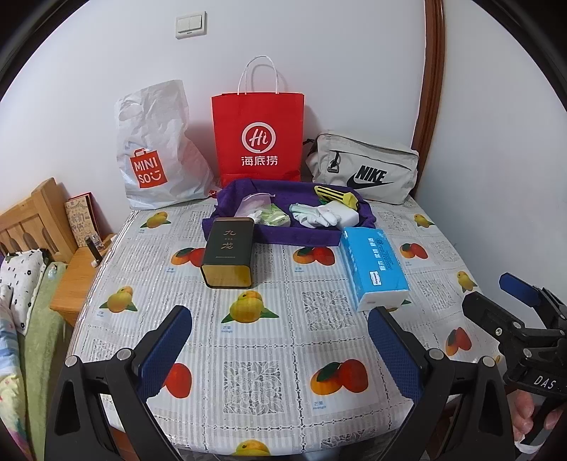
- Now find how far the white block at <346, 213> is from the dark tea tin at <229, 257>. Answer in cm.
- About 27.6 cm.
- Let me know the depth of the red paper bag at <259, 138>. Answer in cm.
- Approximately 50.0 cm.
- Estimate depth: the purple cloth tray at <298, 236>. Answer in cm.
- Looks like 43.2 cm.
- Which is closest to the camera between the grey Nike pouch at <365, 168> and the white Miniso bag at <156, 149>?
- The white Miniso bag, I think.
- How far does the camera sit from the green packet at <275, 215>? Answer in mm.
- 465 mm, roughly.
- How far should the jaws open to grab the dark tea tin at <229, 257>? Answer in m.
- Something like 0.077 m.
